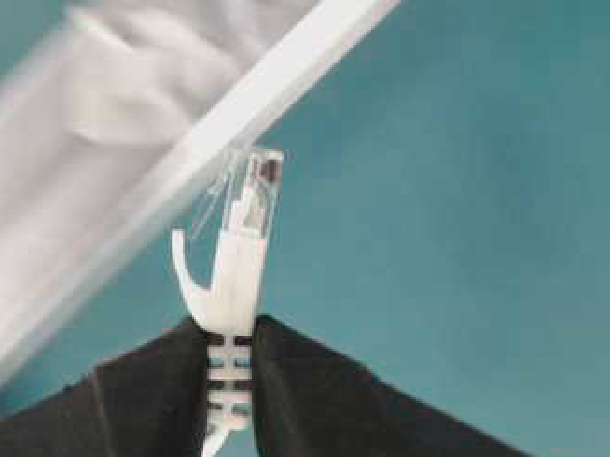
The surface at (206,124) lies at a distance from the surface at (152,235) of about 1.3 in.
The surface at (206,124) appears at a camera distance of 7.7 in.
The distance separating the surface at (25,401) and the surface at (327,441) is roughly 5.2 in.
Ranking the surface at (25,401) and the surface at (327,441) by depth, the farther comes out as the surface at (25,401).
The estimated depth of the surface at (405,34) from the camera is 8.8 in.
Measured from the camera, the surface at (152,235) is 8.7 in away.
